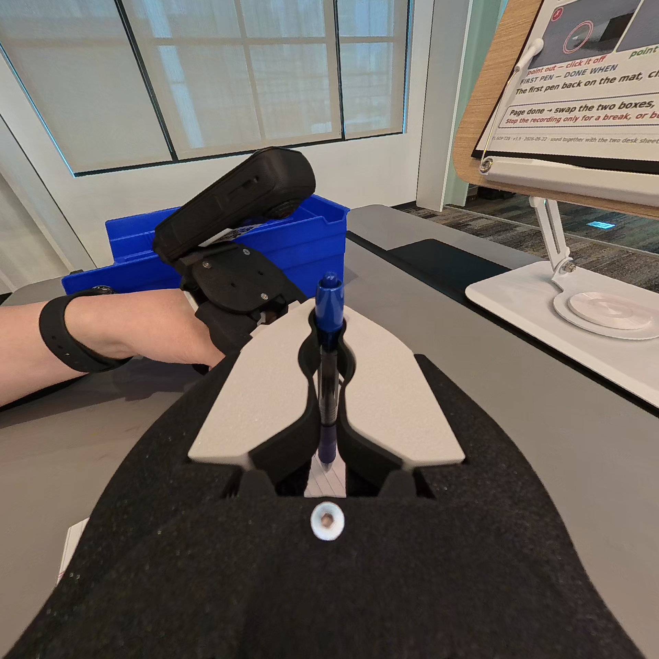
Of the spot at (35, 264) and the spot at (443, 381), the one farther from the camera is the spot at (35, 264).
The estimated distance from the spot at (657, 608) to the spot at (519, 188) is 0.27 m.
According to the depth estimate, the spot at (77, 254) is 2.09 m from the camera.
